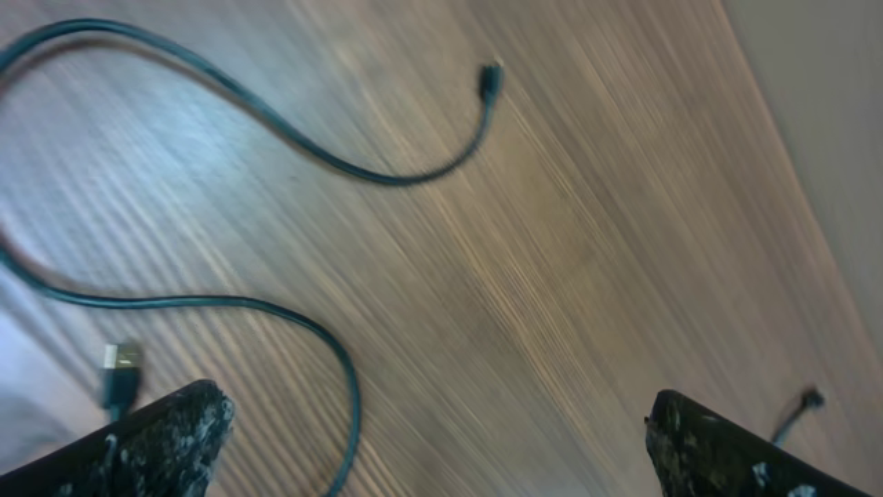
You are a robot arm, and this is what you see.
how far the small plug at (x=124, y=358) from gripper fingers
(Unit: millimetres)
Approximately 217 millimetres
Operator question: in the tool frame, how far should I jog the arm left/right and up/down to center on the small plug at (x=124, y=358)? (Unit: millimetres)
Left by 166 millimetres / down by 81 millimetres
